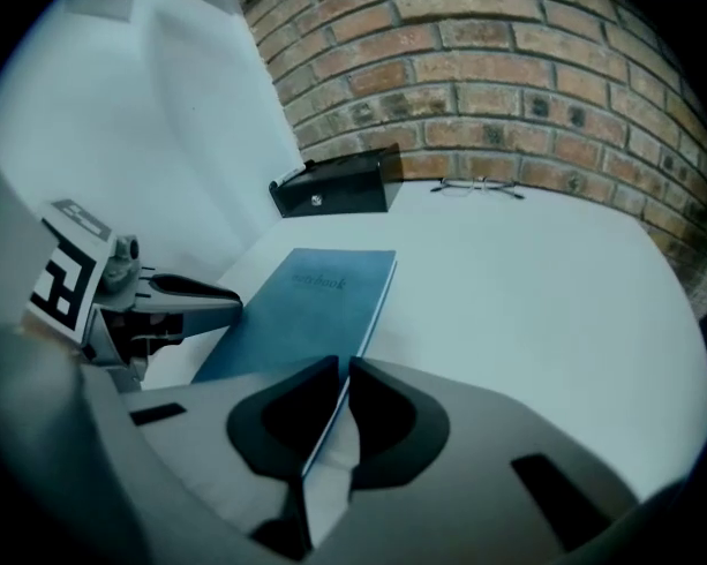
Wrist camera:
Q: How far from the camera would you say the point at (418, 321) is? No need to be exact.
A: 136 millimeters
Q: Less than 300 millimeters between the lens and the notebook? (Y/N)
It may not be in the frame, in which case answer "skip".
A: Y
